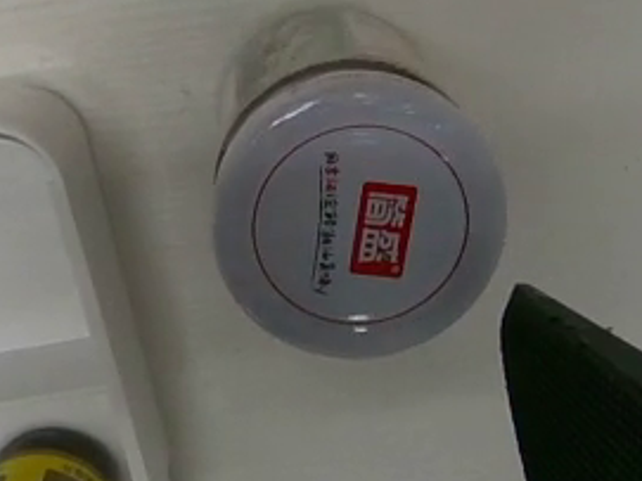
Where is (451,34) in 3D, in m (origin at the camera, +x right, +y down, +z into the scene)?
(0.038, -0.060, 0.270)

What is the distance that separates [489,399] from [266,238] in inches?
6.20

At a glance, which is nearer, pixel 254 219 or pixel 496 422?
pixel 254 219

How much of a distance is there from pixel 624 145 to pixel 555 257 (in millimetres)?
41

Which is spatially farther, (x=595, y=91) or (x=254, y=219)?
(x=595, y=91)

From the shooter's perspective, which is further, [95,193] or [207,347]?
[207,347]

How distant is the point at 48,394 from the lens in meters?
0.304

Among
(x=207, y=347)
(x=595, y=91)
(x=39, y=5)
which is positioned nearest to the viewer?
(x=39, y=5)

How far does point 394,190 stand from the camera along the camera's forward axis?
18.8 cm

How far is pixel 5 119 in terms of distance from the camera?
233 millimetres

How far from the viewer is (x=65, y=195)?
23.7 cm

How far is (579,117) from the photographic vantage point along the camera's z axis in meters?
0.284

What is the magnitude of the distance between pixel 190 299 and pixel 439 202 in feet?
0.426

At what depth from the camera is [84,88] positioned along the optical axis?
0.882 feet

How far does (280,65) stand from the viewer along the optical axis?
8.38 inches

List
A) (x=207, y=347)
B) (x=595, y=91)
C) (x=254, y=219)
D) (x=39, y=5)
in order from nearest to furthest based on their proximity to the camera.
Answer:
(x=254, y=219) → (x=39, y=5) → (x=595, y=91) → (x=207, y=347)

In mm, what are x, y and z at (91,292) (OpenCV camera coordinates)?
(-63, 14, 251)

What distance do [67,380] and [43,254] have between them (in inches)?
1.79

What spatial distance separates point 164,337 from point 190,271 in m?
0.025

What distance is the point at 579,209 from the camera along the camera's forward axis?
296 mm

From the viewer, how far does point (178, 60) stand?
10.55 inches

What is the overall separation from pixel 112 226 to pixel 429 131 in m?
0.135

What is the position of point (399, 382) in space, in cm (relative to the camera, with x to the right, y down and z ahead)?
(2.6, 4.7, 31.6)
